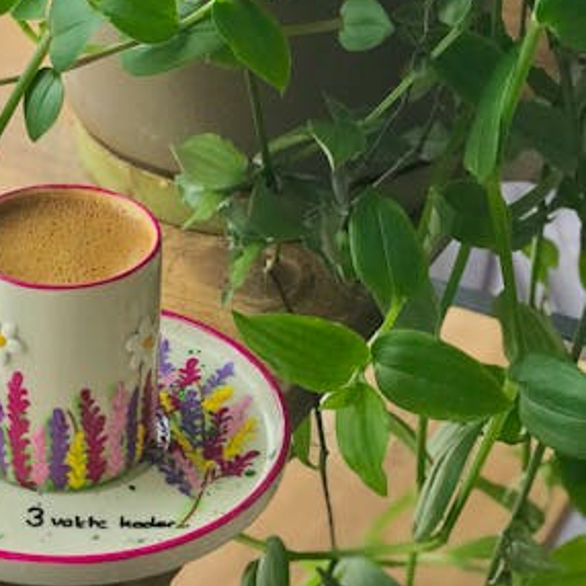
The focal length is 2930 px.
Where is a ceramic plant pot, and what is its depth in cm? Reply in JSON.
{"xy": [322, 66], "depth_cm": 87.6}
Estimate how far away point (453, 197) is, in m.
0.795
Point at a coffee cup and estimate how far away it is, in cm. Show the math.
Pixel: (50, 332)
Edges: (50, 185), (50, 488)
Size in pixels = 488 - 185 = 303 px
Real size ~ 8.3 cm
Depth = focal length * real size / size in pixels = 2930 * 8.3 / 303 = 80.3 cm
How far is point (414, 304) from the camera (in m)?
0.775
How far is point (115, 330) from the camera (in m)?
0.789
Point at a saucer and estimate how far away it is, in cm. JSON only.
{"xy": [95, 519], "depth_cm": 79.8}
